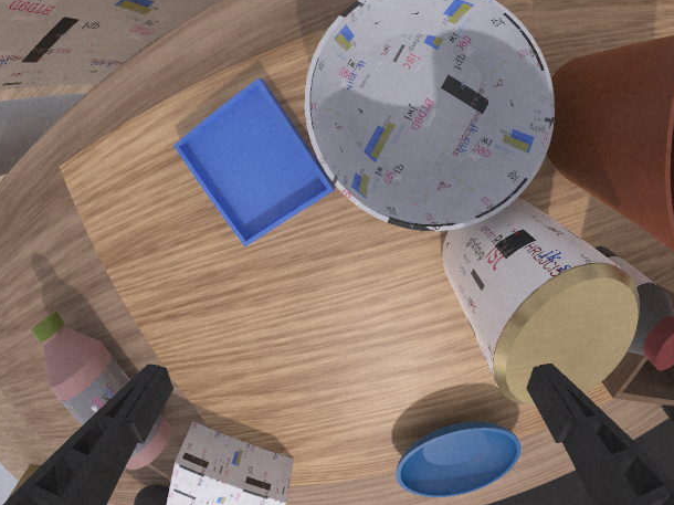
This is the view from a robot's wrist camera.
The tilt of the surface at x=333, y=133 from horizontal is 70°.
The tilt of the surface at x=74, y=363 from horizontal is 65°.
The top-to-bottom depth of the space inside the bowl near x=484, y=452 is 0.9 inches.
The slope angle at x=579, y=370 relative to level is 0°.
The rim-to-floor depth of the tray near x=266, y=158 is 0.3 inches.
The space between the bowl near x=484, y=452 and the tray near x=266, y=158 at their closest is 8.0 inches.
